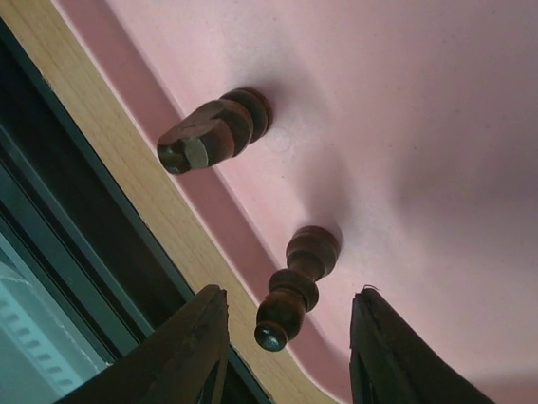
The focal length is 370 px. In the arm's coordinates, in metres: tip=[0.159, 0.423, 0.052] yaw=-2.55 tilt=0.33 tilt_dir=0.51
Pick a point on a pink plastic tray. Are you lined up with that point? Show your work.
Pink plastic tray: at (424, 75)
Going straight down, the gripper lands at: (293, 307)
Offset right in the image ≈ 0.024 m
Offset up in the image ≈ 0.055 m
Image right, in the arm's axes = (cos(yaw), sin(yaw)) = (cos(-2.55), sin(-2.55)) = (-0.830, -0.558)
Image up, in the arm's axes = (-sin(yaw), cos(yaw)) = (0.558, -0.830)
Move = offset right × image right + offset up × image up = 0.024 × (-0.830, -0.558) + 0.055 × (0.558, -0.830) = (0.011, -0.059) m
New position = tip + move = (0.159, 0.423) + (0.011, -0.059) = (0.170, 0.364) m
Length of the move = √(0.011² + (-0.059)²) = 0.060 m
Lined up (within 0.02 m)? 0.060 ≥ 0.02, so no
